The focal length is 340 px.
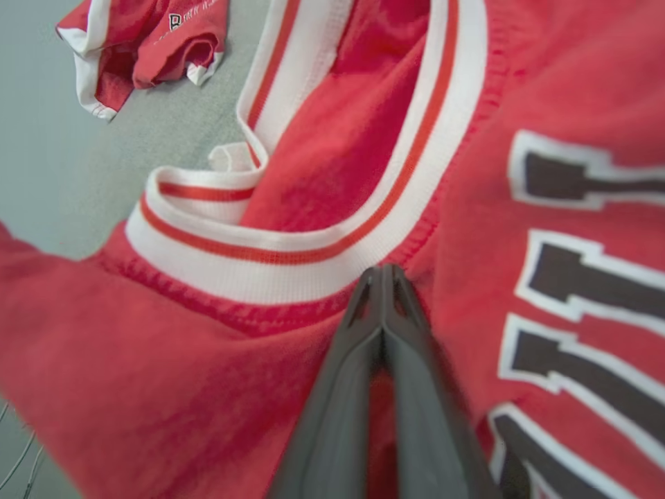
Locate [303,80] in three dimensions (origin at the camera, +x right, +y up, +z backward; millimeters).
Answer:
(-12, 69, -141)

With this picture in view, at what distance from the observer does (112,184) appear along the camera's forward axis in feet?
0.936

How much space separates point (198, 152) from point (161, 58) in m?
0.118

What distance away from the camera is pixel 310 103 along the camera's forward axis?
5.49 inches

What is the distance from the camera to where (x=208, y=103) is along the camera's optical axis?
23.1 centimetres

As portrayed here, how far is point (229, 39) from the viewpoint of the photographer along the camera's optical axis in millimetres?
254

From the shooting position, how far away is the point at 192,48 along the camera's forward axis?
9.91 inches

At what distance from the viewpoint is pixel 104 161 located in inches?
12.46

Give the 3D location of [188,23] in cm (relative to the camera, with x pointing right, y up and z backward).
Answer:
(-10.7, 16.9, -26.2)

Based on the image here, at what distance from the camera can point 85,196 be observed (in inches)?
12.47

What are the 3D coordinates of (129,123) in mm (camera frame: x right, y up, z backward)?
(-176, 110, -315)

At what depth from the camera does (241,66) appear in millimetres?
225

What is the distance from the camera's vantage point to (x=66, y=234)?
1.015ft
